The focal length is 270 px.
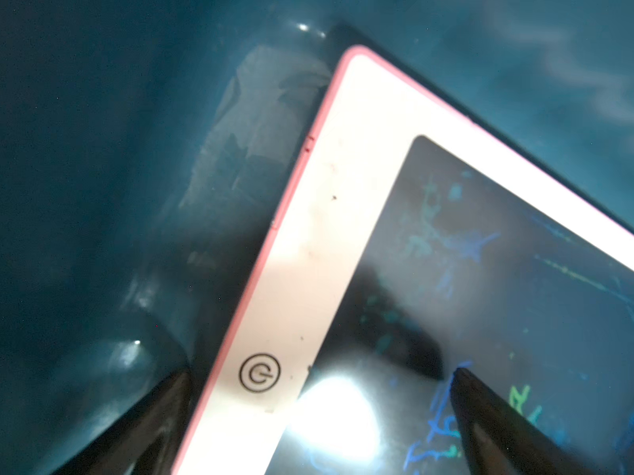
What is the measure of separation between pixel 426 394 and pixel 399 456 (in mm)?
27

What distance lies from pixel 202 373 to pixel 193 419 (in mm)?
13

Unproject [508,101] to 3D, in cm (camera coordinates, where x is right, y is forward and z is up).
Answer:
(6.2, 8.4, 4.1)

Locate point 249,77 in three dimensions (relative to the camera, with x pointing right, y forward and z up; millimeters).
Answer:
(-21, 83, 47)

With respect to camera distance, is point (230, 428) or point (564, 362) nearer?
point (230, 428)

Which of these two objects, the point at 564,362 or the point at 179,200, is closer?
the point at 179,200

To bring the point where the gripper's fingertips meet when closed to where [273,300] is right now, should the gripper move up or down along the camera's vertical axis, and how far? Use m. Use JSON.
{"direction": "up", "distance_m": 0.029}

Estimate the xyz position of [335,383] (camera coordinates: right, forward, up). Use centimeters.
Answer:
(0.7, 9.9, -5.0)

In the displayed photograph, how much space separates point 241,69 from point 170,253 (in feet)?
0.197

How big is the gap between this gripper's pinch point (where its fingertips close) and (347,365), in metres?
0.011

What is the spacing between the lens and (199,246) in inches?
3.63

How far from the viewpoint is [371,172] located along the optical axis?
0.086 meters

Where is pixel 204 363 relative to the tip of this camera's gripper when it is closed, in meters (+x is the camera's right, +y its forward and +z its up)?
(-0.042, 0.002, 0.006)

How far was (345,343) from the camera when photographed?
0.097m

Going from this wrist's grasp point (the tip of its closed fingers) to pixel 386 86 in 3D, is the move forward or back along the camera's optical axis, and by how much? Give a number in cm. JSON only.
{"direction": "back", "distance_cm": 1.7}

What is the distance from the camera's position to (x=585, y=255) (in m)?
0.108

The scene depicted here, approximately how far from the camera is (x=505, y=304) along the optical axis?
4.16 inches

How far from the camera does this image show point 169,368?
0.096 m

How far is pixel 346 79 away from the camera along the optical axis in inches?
3.04

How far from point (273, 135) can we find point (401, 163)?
4.3cm

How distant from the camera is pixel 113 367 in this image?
0.305 feet

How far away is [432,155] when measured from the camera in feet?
0.285

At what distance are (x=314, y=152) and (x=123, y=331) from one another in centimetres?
8.5

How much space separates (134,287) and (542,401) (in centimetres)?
17.3

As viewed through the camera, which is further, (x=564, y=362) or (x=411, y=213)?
(x=564, y=362)
